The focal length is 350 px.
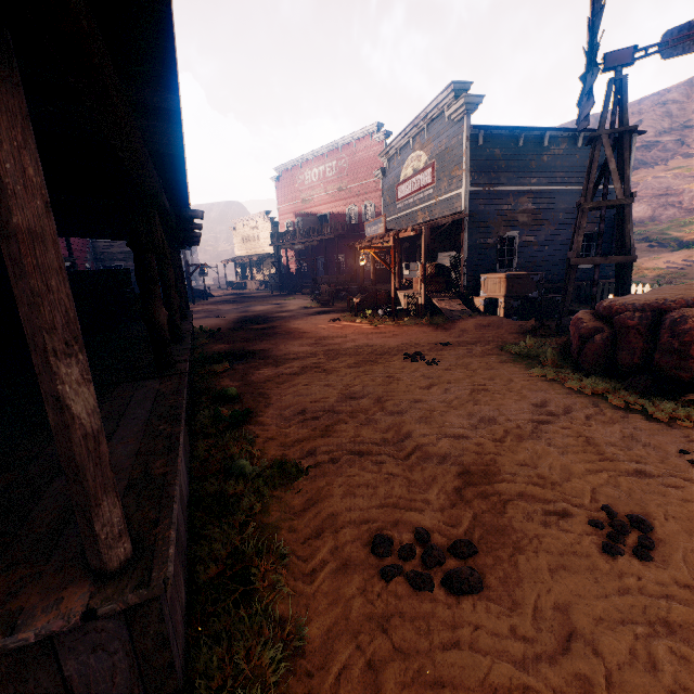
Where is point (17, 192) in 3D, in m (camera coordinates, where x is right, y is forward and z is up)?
(-1.31, 1.38, 0.61)

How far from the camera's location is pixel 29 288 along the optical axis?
4.75ft

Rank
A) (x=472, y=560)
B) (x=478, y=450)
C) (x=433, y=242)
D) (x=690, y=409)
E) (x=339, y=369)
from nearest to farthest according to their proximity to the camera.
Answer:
(x=472, y=560) → (x=478, y=450) → (x=690, y=409) → (x=339, y=369) → (x=433, y=242)

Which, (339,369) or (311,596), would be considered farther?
(339,369)

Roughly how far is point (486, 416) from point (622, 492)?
2.02 m

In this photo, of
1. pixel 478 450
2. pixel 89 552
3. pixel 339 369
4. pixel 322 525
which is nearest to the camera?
pixel 89 552

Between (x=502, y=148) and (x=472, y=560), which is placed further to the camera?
(x=502, y=148)

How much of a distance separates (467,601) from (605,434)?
138 inches

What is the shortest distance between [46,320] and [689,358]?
304 inches

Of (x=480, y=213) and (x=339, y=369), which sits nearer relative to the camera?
(x=339, y=369)

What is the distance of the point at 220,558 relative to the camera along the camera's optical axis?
2979 mm

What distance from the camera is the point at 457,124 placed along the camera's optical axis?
1375cm

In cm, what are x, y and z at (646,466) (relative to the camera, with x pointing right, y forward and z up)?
(344, 398, -137)

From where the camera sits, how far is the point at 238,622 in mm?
2348

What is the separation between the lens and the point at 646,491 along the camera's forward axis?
3609 mm

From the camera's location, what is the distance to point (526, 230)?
48.1 ft

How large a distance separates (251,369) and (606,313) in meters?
7.89

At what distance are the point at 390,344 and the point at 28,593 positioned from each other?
946 centimetres

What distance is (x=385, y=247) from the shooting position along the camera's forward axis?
13.9 m

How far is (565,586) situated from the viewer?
104 inches

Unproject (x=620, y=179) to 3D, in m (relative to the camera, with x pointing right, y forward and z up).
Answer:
(7.43, 9.41, 4.55)

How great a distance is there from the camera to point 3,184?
135 centimetres

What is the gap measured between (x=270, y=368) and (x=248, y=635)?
6.67 m
